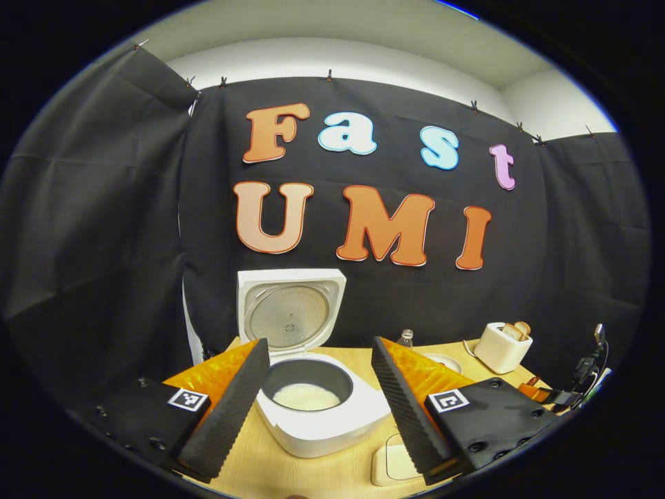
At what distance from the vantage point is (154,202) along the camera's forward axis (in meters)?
0.641

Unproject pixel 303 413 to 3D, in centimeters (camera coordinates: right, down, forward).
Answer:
(-4.5, 32.7, 28.6)

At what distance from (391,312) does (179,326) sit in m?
0.960

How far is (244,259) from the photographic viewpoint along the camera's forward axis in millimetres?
841

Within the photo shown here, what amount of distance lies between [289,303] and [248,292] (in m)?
0.097

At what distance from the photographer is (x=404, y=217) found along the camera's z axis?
80.0cm

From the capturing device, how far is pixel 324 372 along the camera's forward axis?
0.457 metres

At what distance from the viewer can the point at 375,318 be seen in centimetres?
85.4

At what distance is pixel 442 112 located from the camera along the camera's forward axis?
2.474 ft

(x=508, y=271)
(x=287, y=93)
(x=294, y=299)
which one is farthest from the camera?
(x=508, y=271)

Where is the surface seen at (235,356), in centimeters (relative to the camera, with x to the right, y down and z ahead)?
(-5.8, 7.4, 11.1)

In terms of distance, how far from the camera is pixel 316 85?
0.741 metres

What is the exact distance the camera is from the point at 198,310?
2.865 ft

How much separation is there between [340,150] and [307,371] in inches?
33.00

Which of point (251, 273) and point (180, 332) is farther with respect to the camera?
point (180, 332)

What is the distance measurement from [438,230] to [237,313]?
779mm

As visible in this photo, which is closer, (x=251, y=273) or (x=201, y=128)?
(x=251, y=273)

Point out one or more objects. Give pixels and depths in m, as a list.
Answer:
- rice cooker [321, 416]: 0.278 m
